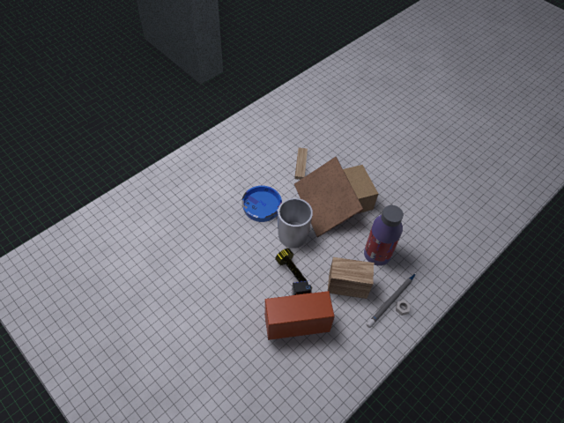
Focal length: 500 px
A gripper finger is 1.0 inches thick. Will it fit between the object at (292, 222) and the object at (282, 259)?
no
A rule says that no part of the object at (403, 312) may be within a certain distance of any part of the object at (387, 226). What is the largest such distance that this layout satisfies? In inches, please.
~2.7 inches
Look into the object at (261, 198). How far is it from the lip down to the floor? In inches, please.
~0.5 inches
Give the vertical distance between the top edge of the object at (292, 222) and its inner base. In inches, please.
~2.4 inches
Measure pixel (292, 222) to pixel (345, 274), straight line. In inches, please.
~5.8 inches
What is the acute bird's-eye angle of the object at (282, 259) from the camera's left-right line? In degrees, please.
~56°
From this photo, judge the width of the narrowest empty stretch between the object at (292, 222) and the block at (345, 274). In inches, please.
~2.5 inches
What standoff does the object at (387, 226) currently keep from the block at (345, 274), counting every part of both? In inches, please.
~1.1 inches
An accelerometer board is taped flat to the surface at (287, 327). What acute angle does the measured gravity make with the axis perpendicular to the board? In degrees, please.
~90°
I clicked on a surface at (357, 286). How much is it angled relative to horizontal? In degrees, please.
~90°
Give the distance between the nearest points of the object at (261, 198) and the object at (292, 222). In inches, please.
~0.8 inches
